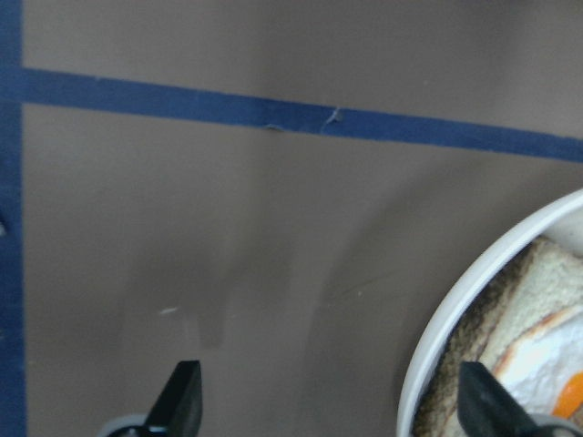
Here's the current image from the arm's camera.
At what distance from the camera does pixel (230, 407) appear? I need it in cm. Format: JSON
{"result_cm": 17.5}
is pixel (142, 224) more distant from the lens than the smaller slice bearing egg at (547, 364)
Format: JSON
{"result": false}
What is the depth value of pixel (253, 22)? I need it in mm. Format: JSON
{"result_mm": 132}
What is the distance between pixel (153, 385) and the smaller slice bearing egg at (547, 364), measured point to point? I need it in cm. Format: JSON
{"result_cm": 16.1}
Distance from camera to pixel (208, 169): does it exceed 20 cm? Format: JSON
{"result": false}
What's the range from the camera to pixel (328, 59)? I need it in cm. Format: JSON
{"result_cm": 14.1}
